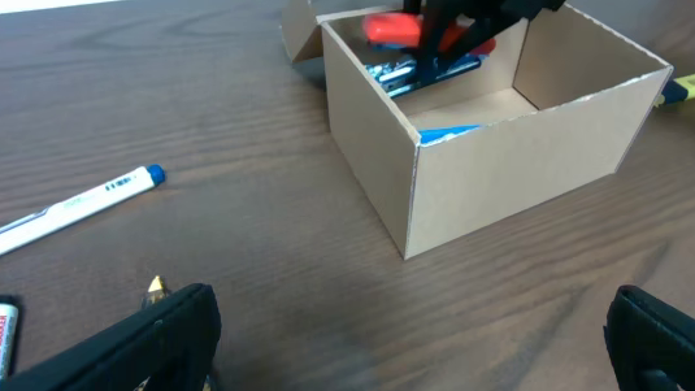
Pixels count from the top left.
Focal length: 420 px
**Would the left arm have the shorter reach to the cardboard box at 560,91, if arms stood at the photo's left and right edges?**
No

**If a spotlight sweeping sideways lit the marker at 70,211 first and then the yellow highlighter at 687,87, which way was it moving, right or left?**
Right

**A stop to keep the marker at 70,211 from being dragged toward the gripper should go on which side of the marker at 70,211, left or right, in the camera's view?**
Right

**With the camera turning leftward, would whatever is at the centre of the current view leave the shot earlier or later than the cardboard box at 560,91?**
Later

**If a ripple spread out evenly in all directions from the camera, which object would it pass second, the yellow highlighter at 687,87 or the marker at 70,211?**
The yellow highlighter

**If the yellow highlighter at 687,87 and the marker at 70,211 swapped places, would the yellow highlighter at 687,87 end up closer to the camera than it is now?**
Yes

